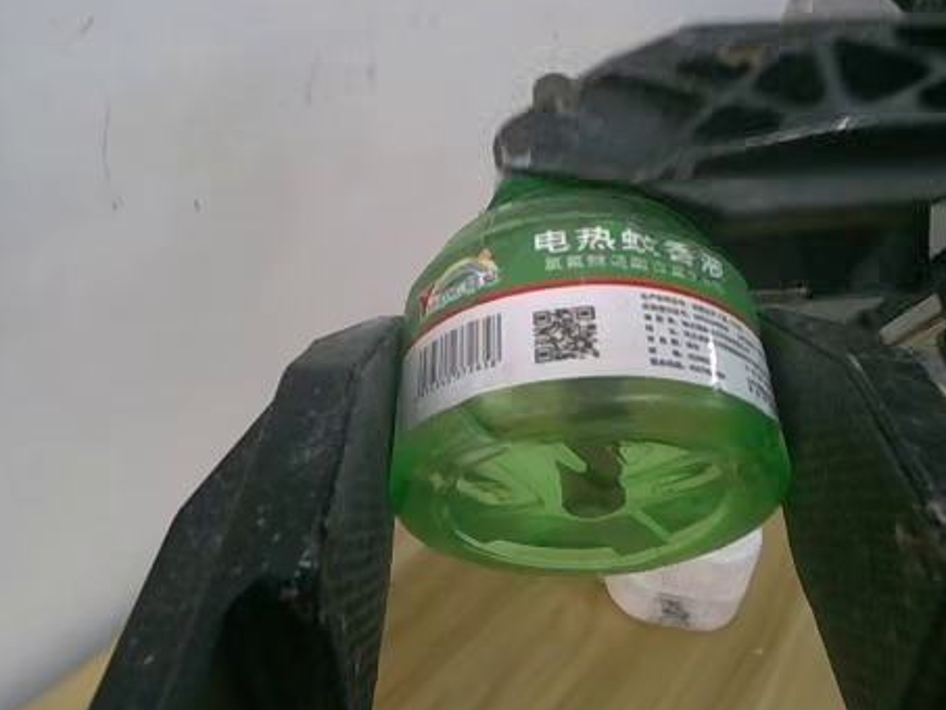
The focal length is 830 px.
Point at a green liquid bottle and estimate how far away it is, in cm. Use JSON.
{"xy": [589, 406], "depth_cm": 7.4}
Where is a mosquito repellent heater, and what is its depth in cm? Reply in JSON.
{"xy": [688, 583], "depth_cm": 32.4}
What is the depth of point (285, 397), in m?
0.077
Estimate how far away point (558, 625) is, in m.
0.323
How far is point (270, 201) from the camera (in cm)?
30.6
